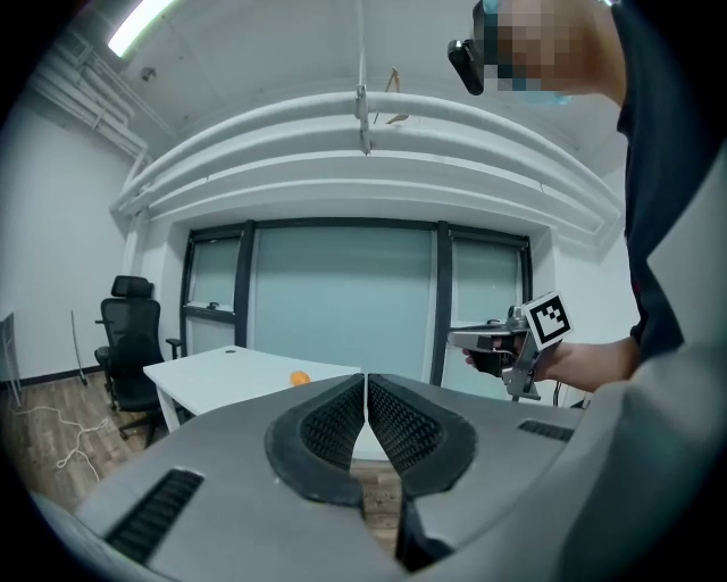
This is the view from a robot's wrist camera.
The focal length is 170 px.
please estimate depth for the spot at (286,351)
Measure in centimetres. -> 137.8 centimetres
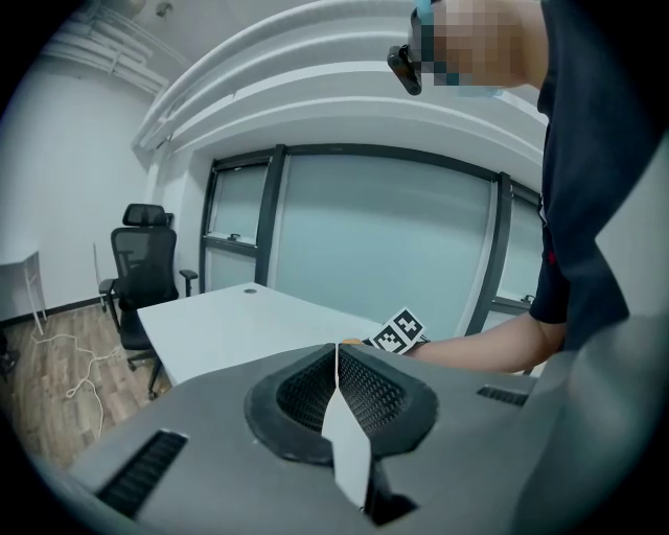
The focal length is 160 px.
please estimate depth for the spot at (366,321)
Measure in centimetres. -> 68.7 centimetres
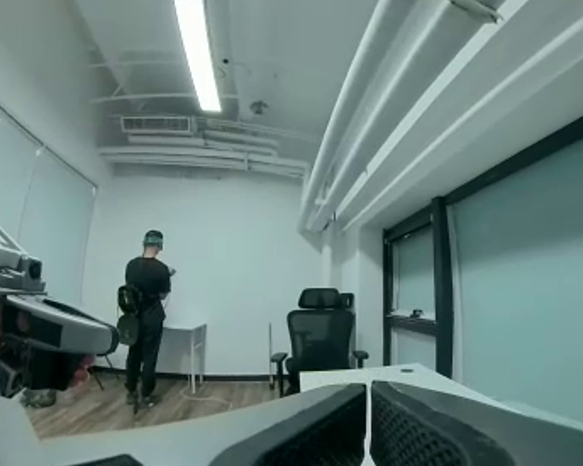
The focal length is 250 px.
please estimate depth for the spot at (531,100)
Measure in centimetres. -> 58.6 centimetres
